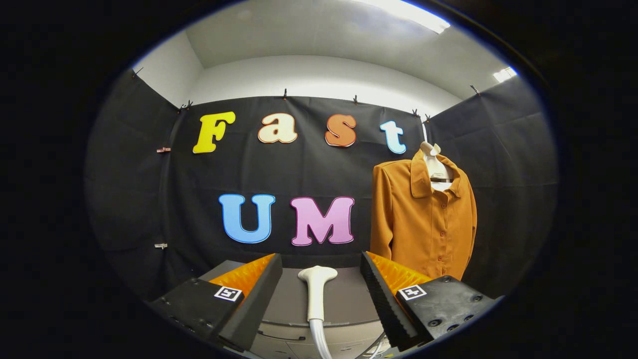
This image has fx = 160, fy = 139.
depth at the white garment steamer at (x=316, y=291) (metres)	0.298
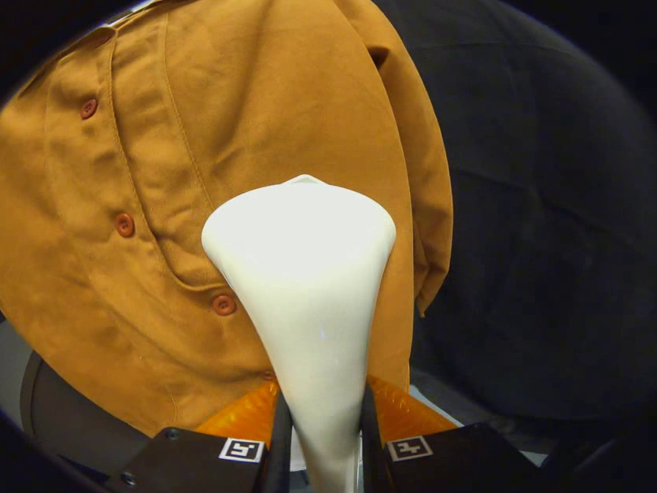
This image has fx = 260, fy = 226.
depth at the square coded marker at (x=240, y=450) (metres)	0.053
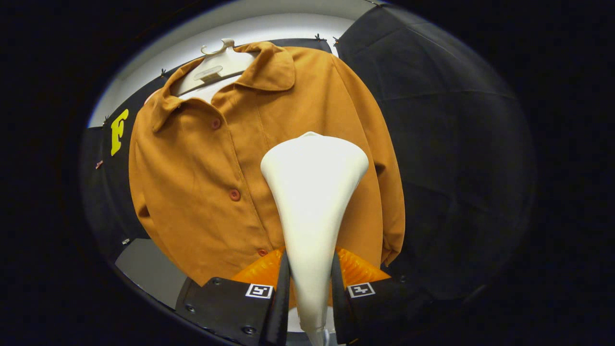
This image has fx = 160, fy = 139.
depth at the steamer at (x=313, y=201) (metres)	0.118
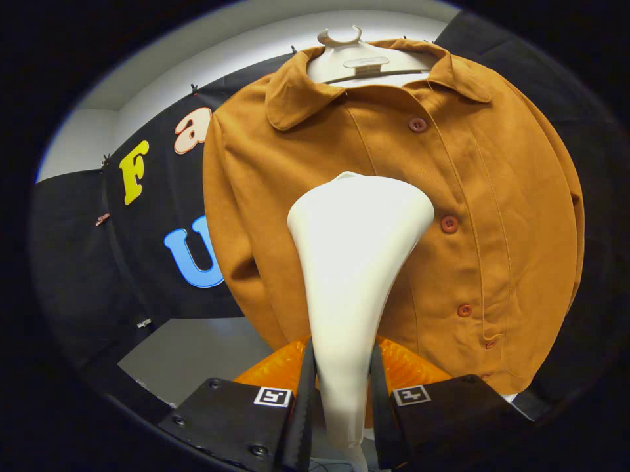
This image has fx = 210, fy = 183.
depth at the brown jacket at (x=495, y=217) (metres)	0.136
